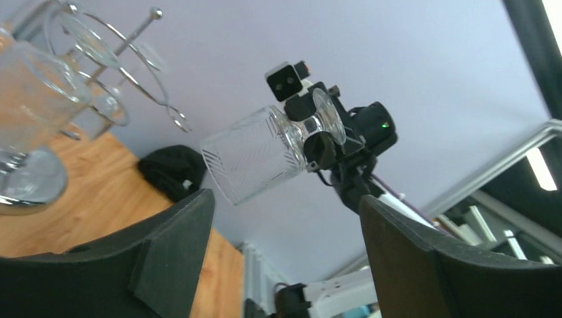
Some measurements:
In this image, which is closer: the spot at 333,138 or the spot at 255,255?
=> the spot at 333,138
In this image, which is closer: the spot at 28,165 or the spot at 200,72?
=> the spot at 28,165
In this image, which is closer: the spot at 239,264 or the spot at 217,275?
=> the spot at 217,275
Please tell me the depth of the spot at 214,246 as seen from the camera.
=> 71.8cm
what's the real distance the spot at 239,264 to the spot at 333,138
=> 57.4cm
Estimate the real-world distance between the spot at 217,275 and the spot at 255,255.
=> 22.8cm
